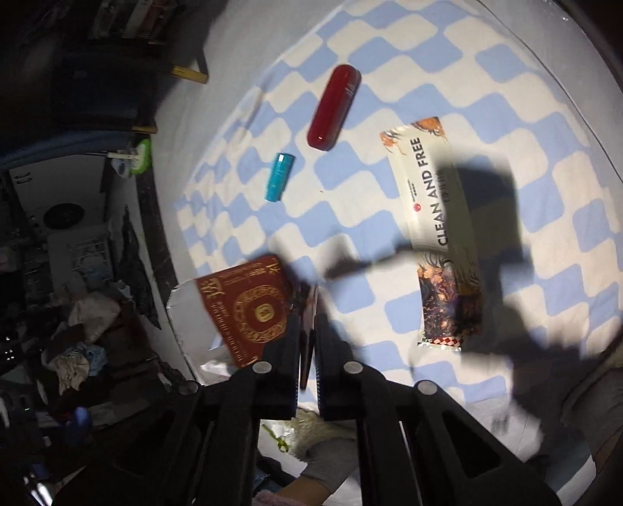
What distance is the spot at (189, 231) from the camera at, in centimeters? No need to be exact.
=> 54 centimeters
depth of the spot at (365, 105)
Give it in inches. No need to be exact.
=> 10 inches
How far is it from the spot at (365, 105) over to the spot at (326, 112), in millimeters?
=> 49 millimeters
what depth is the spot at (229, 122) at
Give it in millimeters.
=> 386 millimeters
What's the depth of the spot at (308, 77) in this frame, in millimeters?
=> 273 millimeters
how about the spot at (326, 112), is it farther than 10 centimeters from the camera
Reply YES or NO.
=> YES
